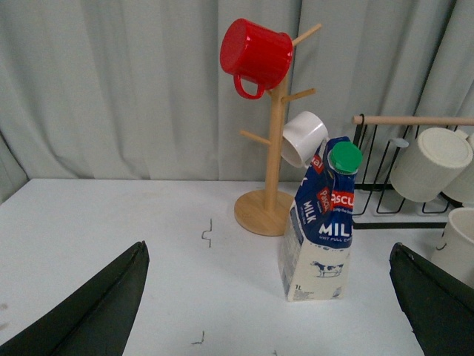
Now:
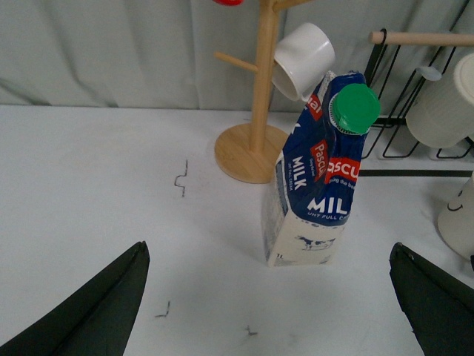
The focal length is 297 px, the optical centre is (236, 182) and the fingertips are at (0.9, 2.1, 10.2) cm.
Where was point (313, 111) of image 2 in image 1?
[316, 167]
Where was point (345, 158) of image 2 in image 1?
[343, 191]
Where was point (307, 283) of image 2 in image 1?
[324, 314]
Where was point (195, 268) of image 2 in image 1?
[225, 304]
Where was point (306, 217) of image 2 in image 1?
[318, 241]
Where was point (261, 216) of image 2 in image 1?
[279, 260]
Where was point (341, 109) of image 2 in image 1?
[336, 157]
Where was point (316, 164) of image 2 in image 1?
[322, 204]
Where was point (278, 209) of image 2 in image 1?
[295, 243]
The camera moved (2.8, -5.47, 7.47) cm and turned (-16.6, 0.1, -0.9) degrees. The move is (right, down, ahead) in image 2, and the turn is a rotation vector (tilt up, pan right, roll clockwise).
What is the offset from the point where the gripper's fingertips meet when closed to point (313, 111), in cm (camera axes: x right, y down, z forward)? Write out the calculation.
Same point in image 1: (316, 167)
Lens distortion: small
With the camera's turn undone = (316, 167) rotated by (16.6, -0.1, 0.9) degrees = (321, 78)
Shift in y = 78 - 111 = -33 px
Pixels from centre = 78 - 182 = -104 px
Depth = (focal length * move down - pixels from centre * move ahead) / shift = (297 * (-5.47) - (-104) * 7.47) / (-33) = (-1624.59 - (-776.88)) / (-33) = -847.71 / (-33) = 25.7 cm
Right of the camera = (x - centre x) * depth / focal length = (313 - 236) * 25.7 / 297 = 6.7 cm
Down from the camera = (y - centre y) * depth / focal length = (111 - 182) * 25.7 / 297 = -6.1 cm
Offset = (right, down, depth) - fingertips = (6.7, -6.1, 25.7) - (0.9, 2.1, 10.2) = (5.8, -8.2, 15.5) cm
Is that point where the fingertips would close? no
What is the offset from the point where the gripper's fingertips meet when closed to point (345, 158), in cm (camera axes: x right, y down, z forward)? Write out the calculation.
Same point in image 1: (343, 191)
Lens distortion: small
With the camera's turn undone = (343, 191) rotated by (16.6, -0.1, 0.9) degrees = (346, 105)
Shift in y = 105 - 158 = -53 px
Pixels from centre = 105 - 182 = -77 px
Depth = (focal length * move down - pixels from centre * move ahead) / shift = (297 * (-5.47) - (-77) * 7.47) / (-53) = (-1624.59 - (-575.19)) / (-53) = -1049.4 / (-53) = 19.8 cm
Right of the camera = (x - centre x) * depth / focal length = (345 - 236) * 19.8 / 297 = 7.3 cm
Down from the camera = (y - centre y) * depth / focal length = (158 - 182) * 19.8 / 297 = -1.6 cm
Offset = (right, down, depth) - fingertips = (7.3, -1.6, 19.8) - (0.9, 2.1, 10.2) = (6.4, -3.7, 9.6) cm
Is that point where the fingertips would close? no
